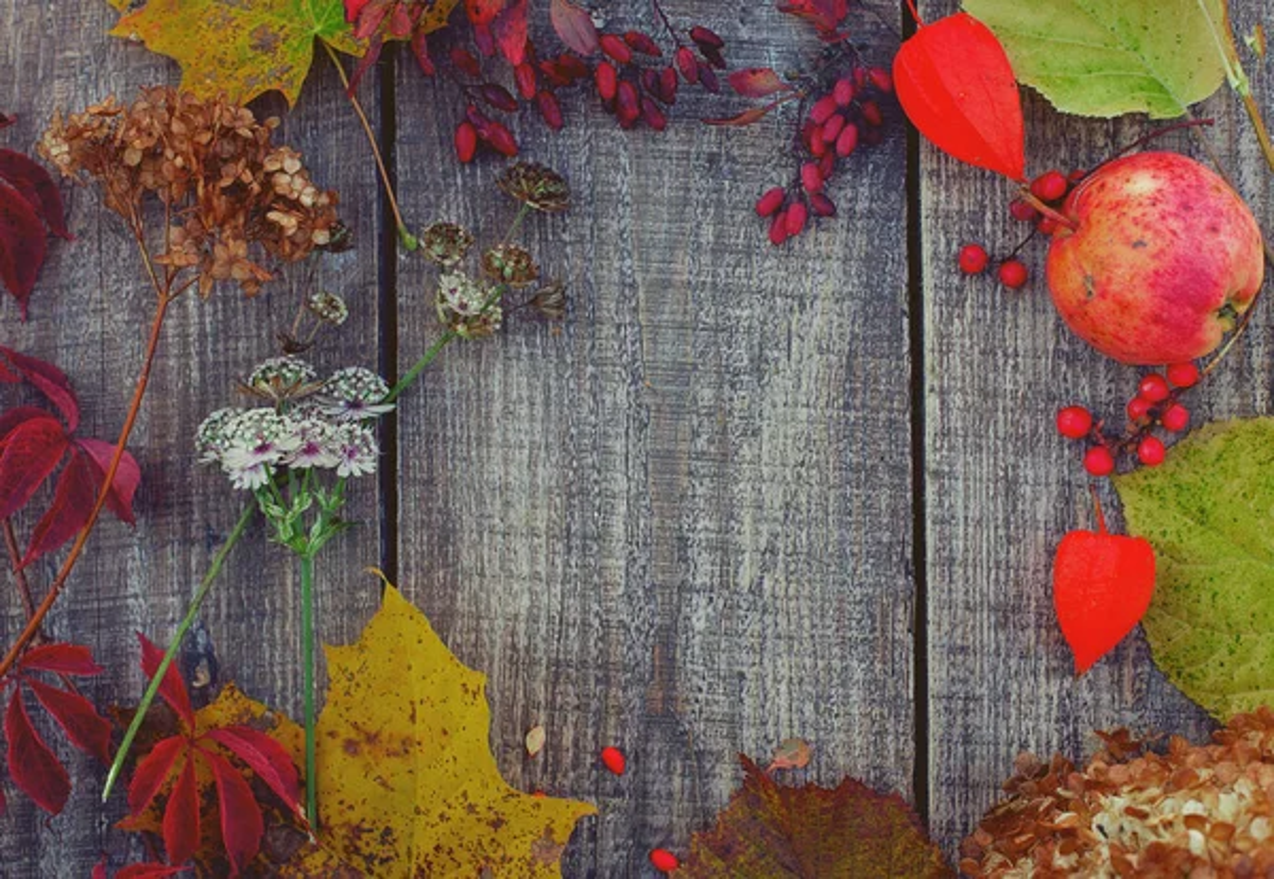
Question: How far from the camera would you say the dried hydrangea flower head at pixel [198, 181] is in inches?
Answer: ~26.1in

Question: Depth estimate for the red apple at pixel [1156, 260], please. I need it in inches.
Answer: ~26.3in

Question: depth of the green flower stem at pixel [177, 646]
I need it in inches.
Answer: ~27.2in

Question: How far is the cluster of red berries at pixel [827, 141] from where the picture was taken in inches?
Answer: ~28.1in

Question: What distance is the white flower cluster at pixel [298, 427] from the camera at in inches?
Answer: ~26.9in

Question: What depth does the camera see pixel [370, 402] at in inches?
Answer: ~27.7in

